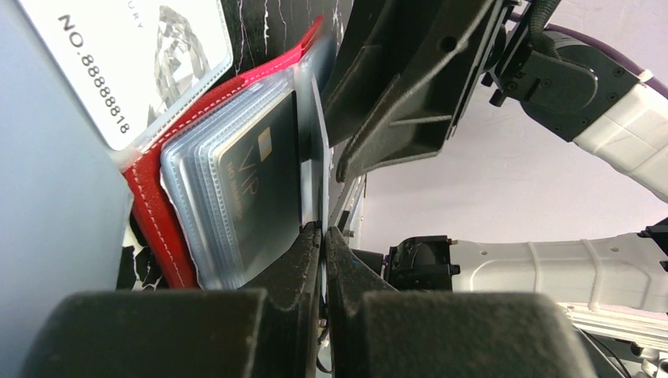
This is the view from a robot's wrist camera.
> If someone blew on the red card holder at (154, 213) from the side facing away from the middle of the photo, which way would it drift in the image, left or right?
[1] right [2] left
1
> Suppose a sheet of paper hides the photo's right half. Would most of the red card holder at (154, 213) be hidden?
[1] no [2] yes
1
